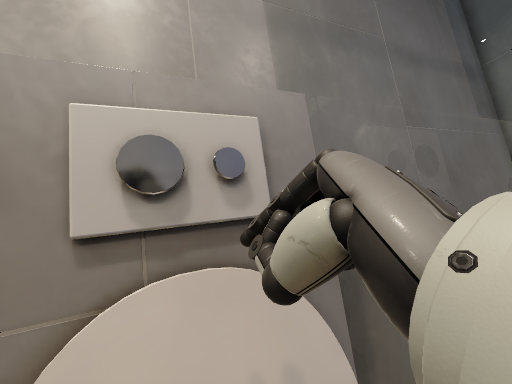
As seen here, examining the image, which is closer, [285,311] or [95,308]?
[95,308]

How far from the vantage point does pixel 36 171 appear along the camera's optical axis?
0.23 metres

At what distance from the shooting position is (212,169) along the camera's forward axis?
29.3 centimetres

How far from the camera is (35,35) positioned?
34.0cm

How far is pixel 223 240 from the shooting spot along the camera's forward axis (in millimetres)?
288

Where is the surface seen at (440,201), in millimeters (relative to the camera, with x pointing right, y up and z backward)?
(51, -3, -62)

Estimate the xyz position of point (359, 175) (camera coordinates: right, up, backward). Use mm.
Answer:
(37, 6, -79)

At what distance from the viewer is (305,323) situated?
0.889 ft

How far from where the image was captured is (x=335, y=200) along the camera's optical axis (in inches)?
3.33

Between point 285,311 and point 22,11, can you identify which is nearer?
point 285,311

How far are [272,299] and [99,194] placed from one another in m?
0.23

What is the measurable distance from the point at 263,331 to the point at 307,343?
0.06m

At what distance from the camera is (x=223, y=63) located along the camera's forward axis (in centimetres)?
45.8

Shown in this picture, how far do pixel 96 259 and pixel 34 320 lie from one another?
0.07m

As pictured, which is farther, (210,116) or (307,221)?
(210,116)

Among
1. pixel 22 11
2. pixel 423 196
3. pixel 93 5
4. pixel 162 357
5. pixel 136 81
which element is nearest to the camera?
pixel 423 196

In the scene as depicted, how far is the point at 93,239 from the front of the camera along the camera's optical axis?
23.6 cm

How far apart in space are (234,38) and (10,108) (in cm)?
40.7

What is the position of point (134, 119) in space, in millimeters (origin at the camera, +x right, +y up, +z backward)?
(-145, 87, -268)

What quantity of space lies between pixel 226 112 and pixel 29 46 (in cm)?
31.2

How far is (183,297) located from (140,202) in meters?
0.11

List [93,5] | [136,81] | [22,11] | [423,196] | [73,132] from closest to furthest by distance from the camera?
[423,196] < [73,132] < [136,81] < [22,11] < [93,5]

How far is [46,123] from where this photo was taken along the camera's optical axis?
0.24 m
